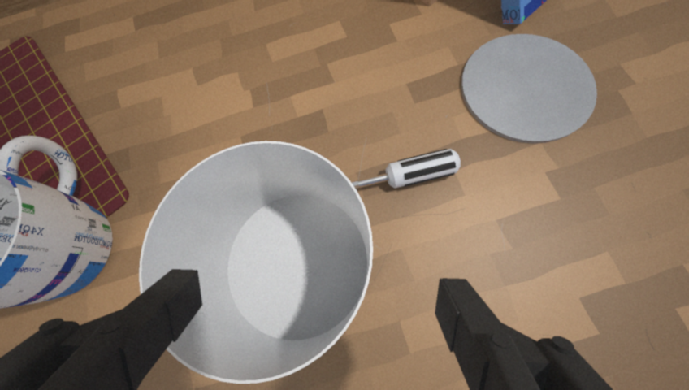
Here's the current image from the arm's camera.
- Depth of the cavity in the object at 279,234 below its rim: 83 mm
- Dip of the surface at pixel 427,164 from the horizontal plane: 7°
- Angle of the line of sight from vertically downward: 18°
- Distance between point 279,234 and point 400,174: 99 mm
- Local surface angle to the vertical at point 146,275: 1°
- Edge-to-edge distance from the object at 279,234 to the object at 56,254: 86 mm
